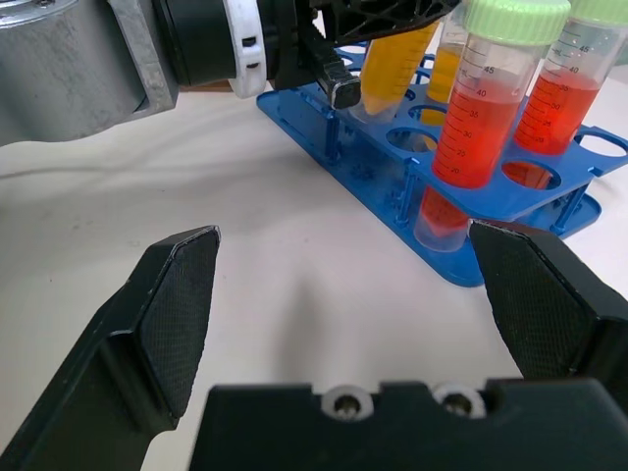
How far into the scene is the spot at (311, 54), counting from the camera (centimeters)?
Approximately 15.0 centimeters.
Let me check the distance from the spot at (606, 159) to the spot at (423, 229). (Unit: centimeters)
Somewhere around 10.6 centimeters.
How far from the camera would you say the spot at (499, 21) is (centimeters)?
Depth: 13.5 centimeters.
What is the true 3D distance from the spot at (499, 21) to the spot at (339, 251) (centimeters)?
Looks like 12.1 centimeters.
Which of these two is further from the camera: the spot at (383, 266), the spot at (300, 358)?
The spot at (383, 266) is deeper.
